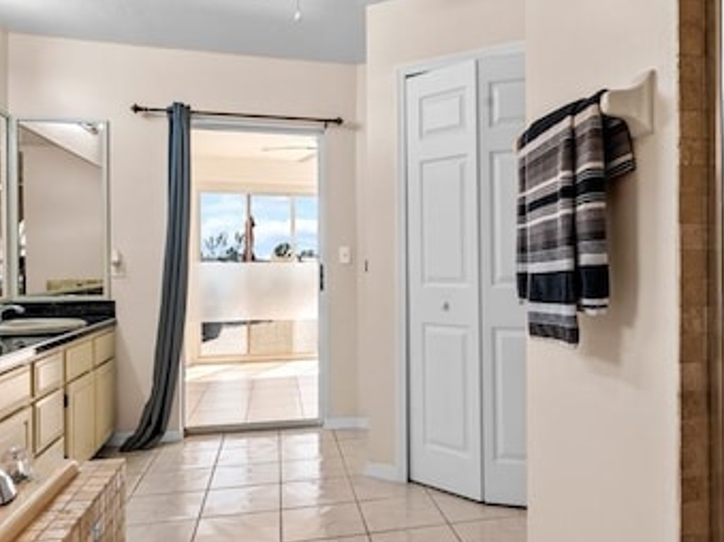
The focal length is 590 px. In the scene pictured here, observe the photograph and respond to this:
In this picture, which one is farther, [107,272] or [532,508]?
[107,272]

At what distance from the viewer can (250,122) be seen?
417 cm

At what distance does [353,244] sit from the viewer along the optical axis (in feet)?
14.0

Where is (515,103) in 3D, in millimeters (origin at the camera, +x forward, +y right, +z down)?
(2674, 730, -785)

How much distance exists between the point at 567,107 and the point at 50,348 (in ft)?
8.28

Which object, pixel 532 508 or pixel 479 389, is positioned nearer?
pixel 532 508

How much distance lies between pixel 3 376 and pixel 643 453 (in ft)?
7.38

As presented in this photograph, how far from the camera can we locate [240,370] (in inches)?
249

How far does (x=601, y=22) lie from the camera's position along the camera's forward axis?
4.43 ft

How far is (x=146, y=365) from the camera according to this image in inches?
160

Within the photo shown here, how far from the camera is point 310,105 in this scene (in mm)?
4223

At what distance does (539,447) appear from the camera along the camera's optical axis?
1716 millimetres

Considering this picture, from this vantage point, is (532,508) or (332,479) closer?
(532,508)

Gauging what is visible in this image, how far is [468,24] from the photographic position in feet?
9.37

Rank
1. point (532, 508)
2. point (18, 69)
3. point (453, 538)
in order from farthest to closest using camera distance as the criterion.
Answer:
point (18, 69) > point (453, 538) > point (532, 508)

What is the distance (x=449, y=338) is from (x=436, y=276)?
0.32 meters

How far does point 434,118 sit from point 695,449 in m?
2.20

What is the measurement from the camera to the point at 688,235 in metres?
1.09

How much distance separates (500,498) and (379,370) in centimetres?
92

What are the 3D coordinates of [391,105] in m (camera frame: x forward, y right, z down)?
(3.18, 0.18, -0.90)

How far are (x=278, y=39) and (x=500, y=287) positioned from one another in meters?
2.21

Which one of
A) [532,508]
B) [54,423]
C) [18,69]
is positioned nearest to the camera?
[532,508]

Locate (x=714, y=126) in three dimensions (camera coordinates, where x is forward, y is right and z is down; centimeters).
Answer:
(108, 70, -28)
